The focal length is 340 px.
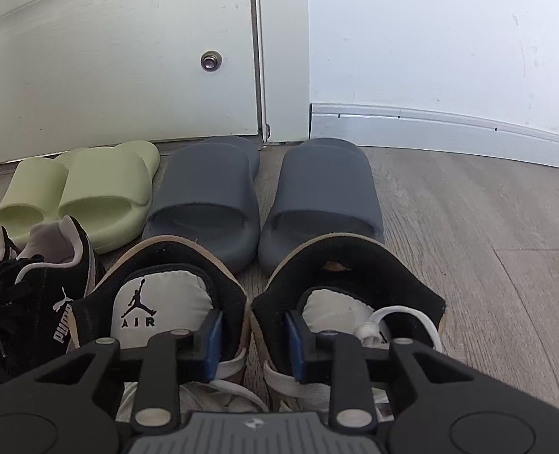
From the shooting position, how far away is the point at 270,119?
0.505 meters

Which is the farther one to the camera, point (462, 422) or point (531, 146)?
point (531, 146)

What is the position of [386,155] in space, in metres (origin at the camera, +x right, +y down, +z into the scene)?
(0.165, -0.111, 0.508)

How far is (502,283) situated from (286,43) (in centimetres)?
40.5

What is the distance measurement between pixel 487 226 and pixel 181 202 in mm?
342

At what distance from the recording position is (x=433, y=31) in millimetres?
428

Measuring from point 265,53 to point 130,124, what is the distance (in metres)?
0.239

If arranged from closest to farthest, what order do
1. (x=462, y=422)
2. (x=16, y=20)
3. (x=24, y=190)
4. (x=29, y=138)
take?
1. (x=462, y=422)
2. (x=24, y=190)
3. (x=16, y=20)
4. (x=29, y=138)

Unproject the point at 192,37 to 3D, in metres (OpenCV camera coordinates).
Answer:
(-0.120, -0.272, 0.429)

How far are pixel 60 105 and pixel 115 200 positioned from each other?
1.046 ft

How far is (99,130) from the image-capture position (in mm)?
502

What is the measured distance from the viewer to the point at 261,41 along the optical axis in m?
0.437

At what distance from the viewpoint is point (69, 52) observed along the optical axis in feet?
1.370

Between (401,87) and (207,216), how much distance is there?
0.381 metres

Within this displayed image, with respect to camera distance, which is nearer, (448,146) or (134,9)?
(134,9)

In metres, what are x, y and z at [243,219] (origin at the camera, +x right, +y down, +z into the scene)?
(-0.029, -0.006, 0.287)

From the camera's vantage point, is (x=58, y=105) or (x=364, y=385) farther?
(x=58, y=105)

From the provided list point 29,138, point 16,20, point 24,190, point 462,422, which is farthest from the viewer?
point 29,138

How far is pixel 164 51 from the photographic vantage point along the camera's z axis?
43.7 centimetres

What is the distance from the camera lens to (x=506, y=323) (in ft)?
0.799

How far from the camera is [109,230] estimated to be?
11.34 inches

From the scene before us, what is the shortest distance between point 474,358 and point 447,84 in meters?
0.435

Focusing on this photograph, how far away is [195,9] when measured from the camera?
405mm
